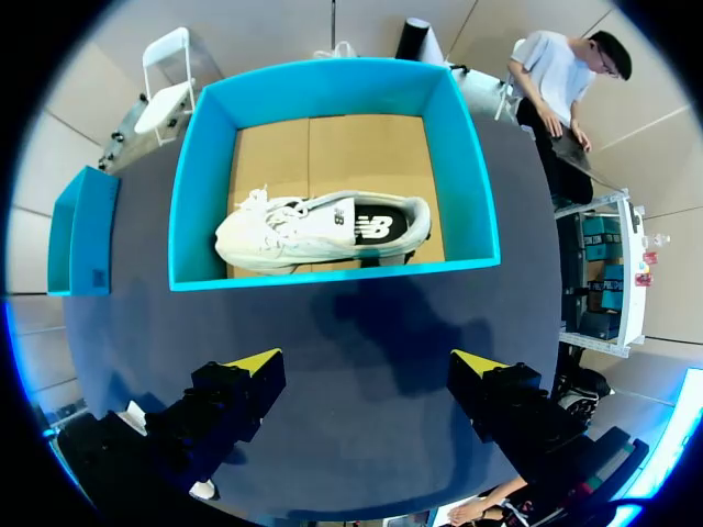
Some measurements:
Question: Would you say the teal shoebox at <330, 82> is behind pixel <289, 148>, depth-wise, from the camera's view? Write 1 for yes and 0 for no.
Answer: 0

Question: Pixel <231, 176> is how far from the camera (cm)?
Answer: Looks like 32.9 centimetres.

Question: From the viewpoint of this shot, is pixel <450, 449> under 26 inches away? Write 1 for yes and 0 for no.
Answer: 1

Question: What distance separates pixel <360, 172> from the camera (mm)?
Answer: 352 millimetres or so.

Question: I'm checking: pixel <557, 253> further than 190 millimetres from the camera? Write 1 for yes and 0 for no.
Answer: 1

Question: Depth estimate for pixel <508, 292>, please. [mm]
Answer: 374 millimetres from the camera.

